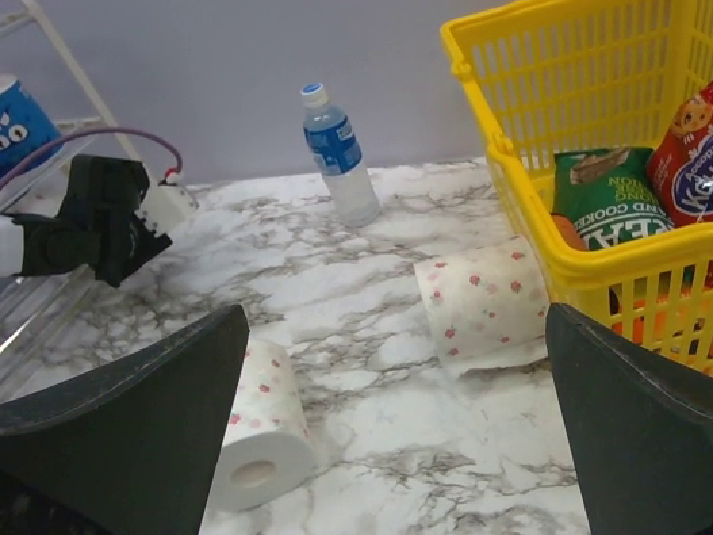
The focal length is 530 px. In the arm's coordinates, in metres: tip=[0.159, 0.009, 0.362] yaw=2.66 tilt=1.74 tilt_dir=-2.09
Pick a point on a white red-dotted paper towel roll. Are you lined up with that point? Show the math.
White red-dotted paper towel roll: pixel (483, 295)
Going straight down, the gripper lands: below the picture
Offset right in the picture ≈ 0.016 m
Offset up in the picture ≈ 0.251 m
Picture right, in the arm's axes = (cos(yaw), sin(yaw)) = (cos(2.66), sin(2.66)) = (-0.886, 0.463)
Picture up, in the arm's axes = (-sin(yaw), cos(yaw)) = (-0.463, -0.886)
Move = offset right · picture right + offset up · picture up = 0.016 · (-0.886, 0.463) + 0.251 · (-0.463, -0.886) = (-0.130, -0.215) m
Goal = tip + move = (0.159, 0.009) + (-0.130, -0.215) = (0.029, -0.206) m
Length of the move = √((-0.130)² + (-0.215)²) = 0.251 m
Lined up (within 0.02 m)? 0.251 ≥ 0.02, so no
